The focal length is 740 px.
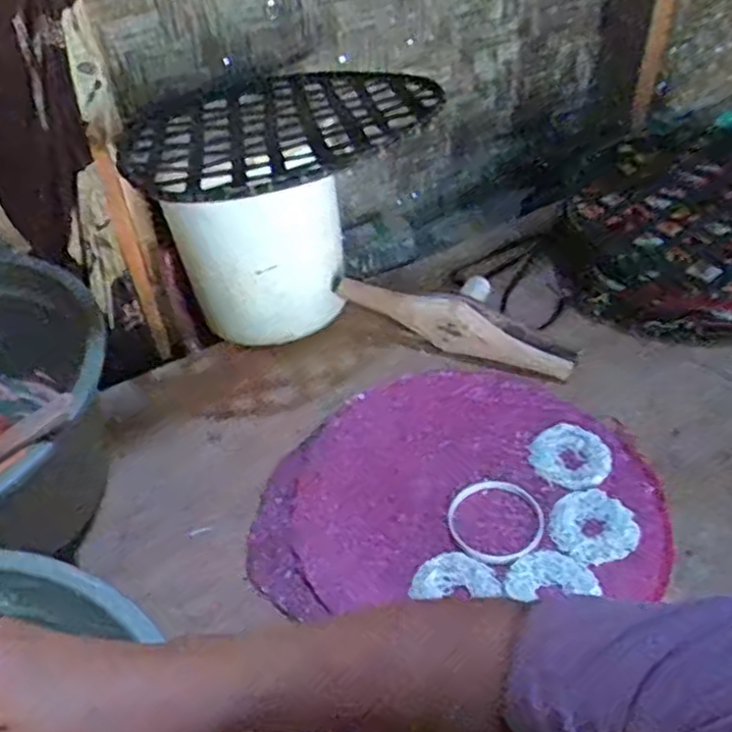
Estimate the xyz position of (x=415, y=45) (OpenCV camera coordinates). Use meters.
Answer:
(0.069, -0.447, 1.026)

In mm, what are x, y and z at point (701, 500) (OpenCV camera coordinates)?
(327, 131, 717)

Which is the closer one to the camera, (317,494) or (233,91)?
(317,494)

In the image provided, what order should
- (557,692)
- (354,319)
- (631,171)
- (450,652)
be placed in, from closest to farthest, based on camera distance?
(557,692) → (450,652) → (354,319) → (631,171)

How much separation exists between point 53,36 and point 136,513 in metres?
0.473

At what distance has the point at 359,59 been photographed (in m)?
0.997

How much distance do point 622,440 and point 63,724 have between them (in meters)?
0.630

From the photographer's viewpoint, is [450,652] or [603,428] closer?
[450,652]

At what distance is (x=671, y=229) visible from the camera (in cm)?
95.3

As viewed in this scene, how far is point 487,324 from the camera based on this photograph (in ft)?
2.825

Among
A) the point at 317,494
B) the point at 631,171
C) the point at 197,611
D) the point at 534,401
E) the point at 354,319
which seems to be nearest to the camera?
the point at 197,611

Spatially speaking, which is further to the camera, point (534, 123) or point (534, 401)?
point (534, 123)

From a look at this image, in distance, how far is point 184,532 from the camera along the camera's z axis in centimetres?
74.1

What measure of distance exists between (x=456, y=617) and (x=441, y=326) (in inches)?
20.19

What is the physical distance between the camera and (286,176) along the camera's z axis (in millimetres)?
669

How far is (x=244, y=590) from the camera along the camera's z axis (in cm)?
68.9

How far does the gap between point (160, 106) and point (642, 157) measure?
2.359 feet

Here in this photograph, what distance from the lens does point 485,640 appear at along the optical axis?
1.310ft

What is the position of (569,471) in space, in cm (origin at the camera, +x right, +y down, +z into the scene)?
(20.6, 10.7, 74.7)

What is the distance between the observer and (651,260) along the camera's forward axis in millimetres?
891

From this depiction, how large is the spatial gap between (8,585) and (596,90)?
1105mm

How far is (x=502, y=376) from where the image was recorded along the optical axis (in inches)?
34.26

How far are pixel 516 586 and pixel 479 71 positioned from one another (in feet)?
2.633
